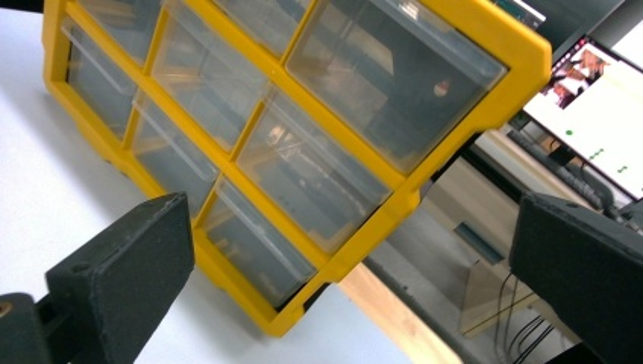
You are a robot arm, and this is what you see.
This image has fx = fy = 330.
the drawers major axis length: 114 mm.
closest to lens, the lit monitor or the drawers: The drawers.
